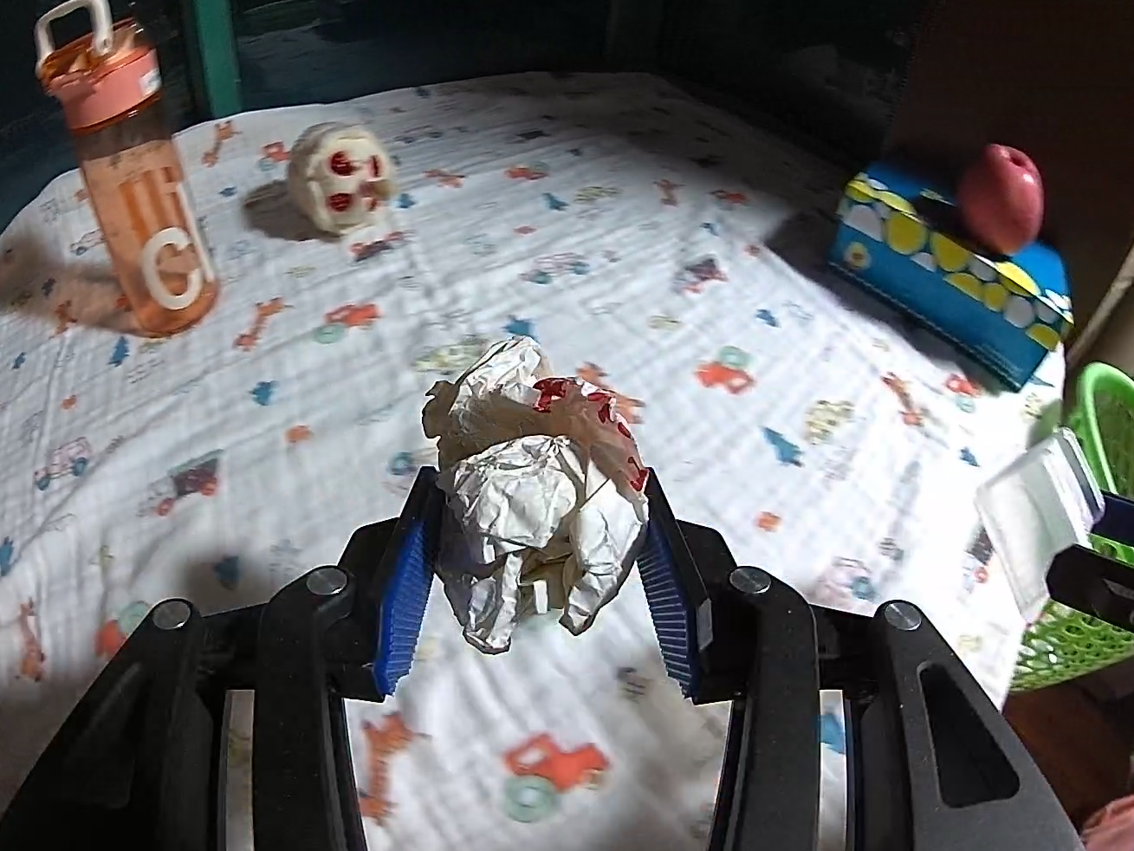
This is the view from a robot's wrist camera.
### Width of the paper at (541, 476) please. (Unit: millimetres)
Around 37 millimeters

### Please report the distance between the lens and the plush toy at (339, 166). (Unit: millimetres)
Around 359 millimeters

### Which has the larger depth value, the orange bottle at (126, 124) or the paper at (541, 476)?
The orange bottle

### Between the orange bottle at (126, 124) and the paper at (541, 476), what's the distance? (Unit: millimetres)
Around 306 millimeters

